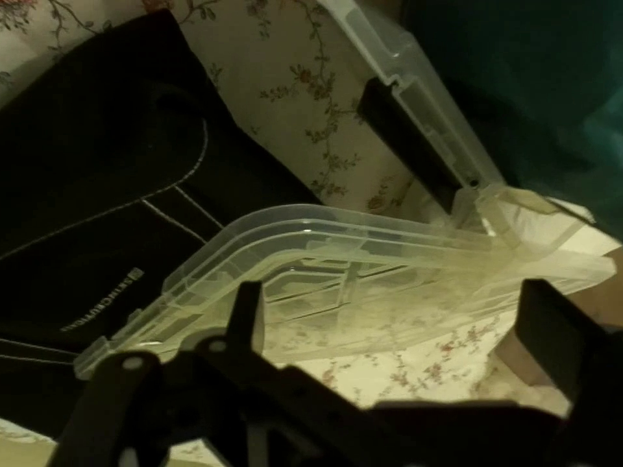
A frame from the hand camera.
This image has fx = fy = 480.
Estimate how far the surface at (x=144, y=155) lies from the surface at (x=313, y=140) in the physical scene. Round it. 0.26 meters.
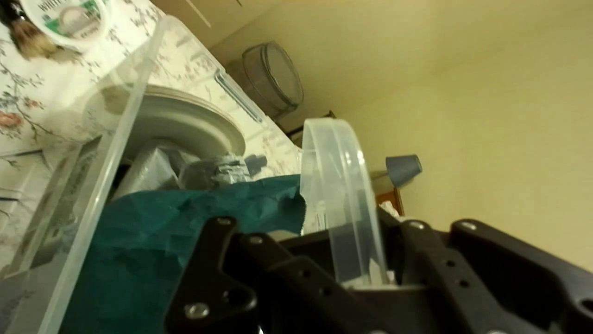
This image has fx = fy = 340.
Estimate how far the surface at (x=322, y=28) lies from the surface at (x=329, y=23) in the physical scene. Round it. 0.05 meters.
